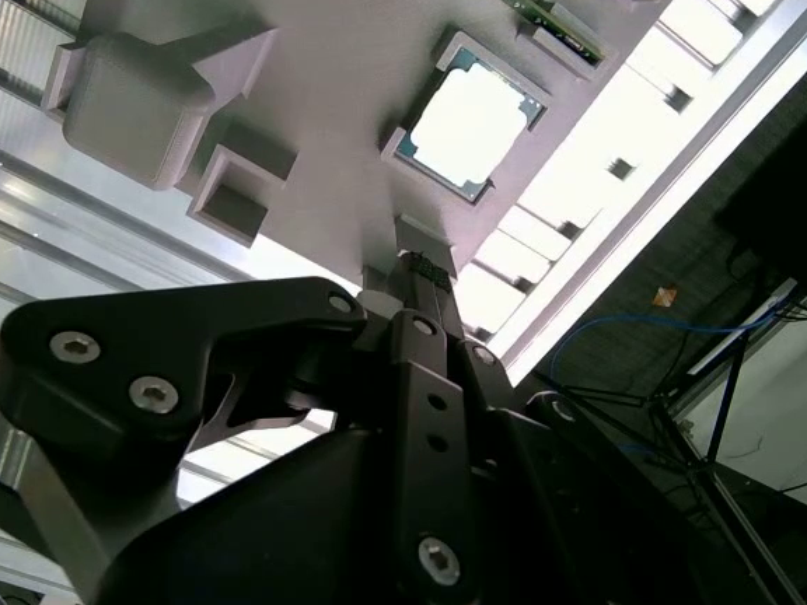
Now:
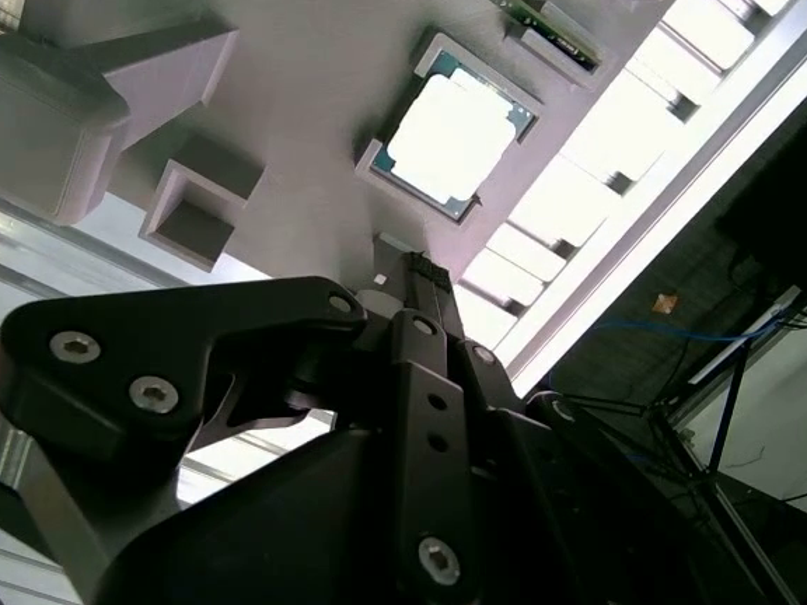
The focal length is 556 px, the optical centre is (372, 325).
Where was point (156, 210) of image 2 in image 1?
[204, 189]
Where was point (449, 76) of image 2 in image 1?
[467, 70]
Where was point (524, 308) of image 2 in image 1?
[532, 286]
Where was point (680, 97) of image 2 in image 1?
[675, 90]
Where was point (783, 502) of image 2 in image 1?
[781, 492]
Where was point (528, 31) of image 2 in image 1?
[539, 30]
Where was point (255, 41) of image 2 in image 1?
[292, 38]
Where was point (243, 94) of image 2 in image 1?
[279, 86]
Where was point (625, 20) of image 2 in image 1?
[626, 19]
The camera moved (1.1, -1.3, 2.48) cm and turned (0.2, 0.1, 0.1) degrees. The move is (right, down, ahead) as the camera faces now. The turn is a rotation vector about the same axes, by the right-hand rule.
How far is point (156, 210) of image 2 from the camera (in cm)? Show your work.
Match in image 1: (204, 189)
Lens distortion: small
With the camera's turn undone = (204, 189) rotated by (-0.2, -0.1, -0.1) degrees = (203, 191)
Shift in x = 203 - 156 = 47 px
Pixels from centre = 203 - 372 = -169 px
Depth = (focal length · move right - pixels from centre · move ahead) / shift = (556 · 1.1 - (-169) · 2.48) / 47 = (611.6 - (-419.12)) / 47 = 1030.72 / 47 = 21.9 cm
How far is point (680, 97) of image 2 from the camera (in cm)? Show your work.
Match in image 1: (675, 90)
Lens distortion: small
With the camera's turn undone = (675, 90) rotated by (-0.2, -0.1, -0.1) degrees = (673, 92)
Shift in x = 673 - 680 = -7 px, too small to triangulate
Depth by eye ≈ 24.1 cm
